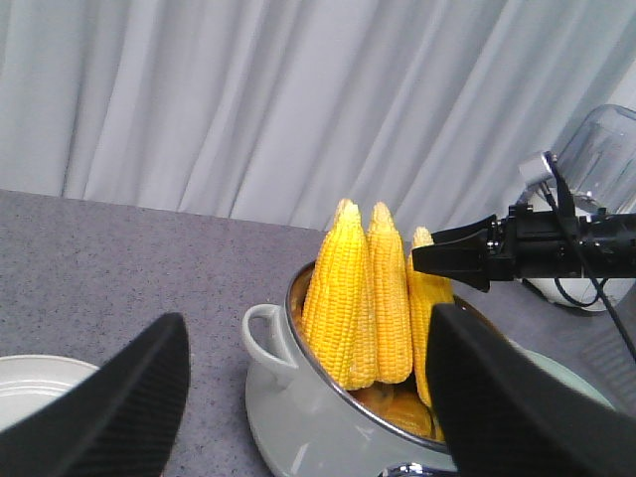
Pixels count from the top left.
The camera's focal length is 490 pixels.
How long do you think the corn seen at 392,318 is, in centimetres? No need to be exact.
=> The maximum extent of the corn seen at 392,318 is roughly 18 centimetres.
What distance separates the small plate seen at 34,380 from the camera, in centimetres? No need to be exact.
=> Looking through the camera, the small plate seen at 34,380 is about 41 centimetres away.
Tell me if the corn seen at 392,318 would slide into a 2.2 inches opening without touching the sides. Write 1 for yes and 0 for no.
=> 1
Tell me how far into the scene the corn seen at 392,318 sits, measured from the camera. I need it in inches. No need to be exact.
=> From the lens, the corn seen at 392,318 is about 19 inches away.
